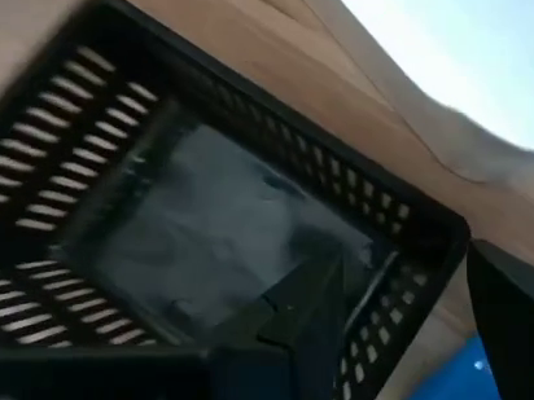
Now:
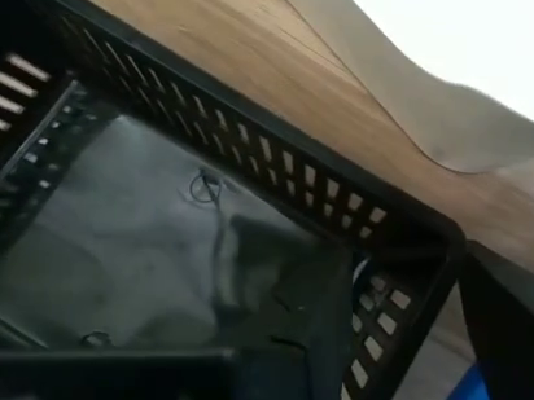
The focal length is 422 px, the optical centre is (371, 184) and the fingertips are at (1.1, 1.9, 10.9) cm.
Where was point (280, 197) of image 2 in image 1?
[329, 196]
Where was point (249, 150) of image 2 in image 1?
[305, 157]
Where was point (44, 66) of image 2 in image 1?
[154, 91]
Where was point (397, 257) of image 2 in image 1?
[419, 247]
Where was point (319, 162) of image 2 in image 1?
[356, 166]
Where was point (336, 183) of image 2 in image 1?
[371, 184]
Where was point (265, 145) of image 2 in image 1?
[317, 153]
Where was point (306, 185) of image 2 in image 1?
[349, 187]
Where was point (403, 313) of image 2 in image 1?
[420, 289]
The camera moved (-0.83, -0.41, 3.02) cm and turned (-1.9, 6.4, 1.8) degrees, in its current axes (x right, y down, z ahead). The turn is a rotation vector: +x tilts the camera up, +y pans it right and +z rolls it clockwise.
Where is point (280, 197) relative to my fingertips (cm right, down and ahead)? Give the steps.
Same point in image 1: (329, 196)
Lens distortion: small
Corrected for the turn = (329, 196) rotated by (1.9, -6.4, -1.8) degrees = (281, 184)
Parallax in y = 184 - 197 = -13 px
Pixels from centre = 184 - 184 = 0 px
Depth = (focal length * move down - pixels from centre * move ahead) / parallax = (422 * (-0.41) - 0 * 3.02) / (-13) = (-173.02 - 0) / (-13) = -173.02 / (-13) = 13.3 cm
Right of the camera = (x - centre x) * depth / focal length = (280 - 371) * 13.3 / 422 = -2.9 cm
Down from the camera = (y - centre y) * depth / focal length = (197 - 184) * 13.3 / 422 = 0.4 cm
From the fingertips = (right, down, depth) - fingertips = (-2.9, 0.4, 13.3) - (1.1, 1.9, 10.9) = (-4.0, -1.5, 2.4) cm
Would closing now pinch that exact spot? no
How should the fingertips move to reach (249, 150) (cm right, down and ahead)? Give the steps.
Same point in image 1: (305, 157)
Lens distortion: small
Corrected for the turn = (305, 157) rotated by (1.9, -6.4, -1.8) degrees = (254, 145)
Parallax in x = 254 - 249 = 5 px, too small to triangulate
Depth by eye ~ 11.8 cm
Right of the camera = (x - centre x) * depth / focal length = (249 - 371) * 11.8 / 422 = -3.4 cm
Down from the camera = (y - centre y) * depth / focal length = (150 - 184) * 11.8 / 422 = -1.0 cm
From the fingertips = (right, down, depth) - fingertips = (-3.4, -1.0, 11.8) - (1.1, 1.9, 10.9) = (-4.5, -2.9, 0.9) cm
Would closing now pinch that exact spot? no
